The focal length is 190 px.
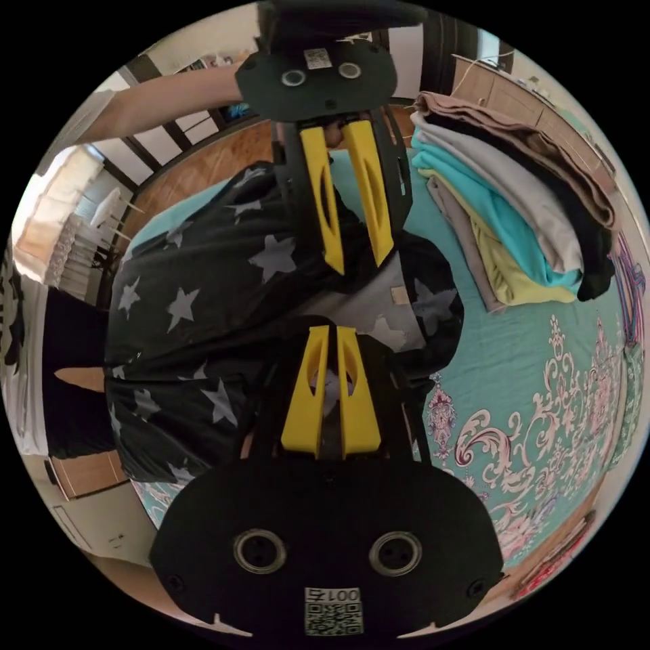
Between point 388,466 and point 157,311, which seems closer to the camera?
point 388,466

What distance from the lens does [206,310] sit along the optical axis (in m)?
0.273

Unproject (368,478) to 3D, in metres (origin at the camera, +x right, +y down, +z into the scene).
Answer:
(0.012, 0.043, 0.044)

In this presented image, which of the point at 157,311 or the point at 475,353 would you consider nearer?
the point at 475,353

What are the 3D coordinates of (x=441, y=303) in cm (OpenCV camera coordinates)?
(15.8, -3.7, 23.4)

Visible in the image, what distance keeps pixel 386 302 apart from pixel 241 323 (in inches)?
8.15

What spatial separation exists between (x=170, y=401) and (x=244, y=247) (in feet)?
0.992

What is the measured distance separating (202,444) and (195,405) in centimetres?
6.9

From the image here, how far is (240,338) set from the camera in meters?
0.249

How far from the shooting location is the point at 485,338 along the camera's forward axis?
0.233m

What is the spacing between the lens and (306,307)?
0.852ft

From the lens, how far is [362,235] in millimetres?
257

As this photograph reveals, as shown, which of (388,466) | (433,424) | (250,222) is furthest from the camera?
(250,222)

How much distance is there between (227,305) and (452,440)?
399 millimetres

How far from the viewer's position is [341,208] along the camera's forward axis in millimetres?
265

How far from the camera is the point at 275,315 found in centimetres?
25.5

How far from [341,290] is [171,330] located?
0.308 meters

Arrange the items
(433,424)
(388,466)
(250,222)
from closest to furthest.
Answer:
(388,466), (433,424), (250,222)

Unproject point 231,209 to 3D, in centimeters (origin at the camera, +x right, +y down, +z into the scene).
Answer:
(-18.6, -23.5, 29.8)

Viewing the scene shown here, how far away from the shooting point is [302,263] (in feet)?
0.867

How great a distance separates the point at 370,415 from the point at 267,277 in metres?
0.253

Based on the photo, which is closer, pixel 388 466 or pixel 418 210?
pixel 388 466

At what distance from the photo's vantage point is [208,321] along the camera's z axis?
0.266 meters
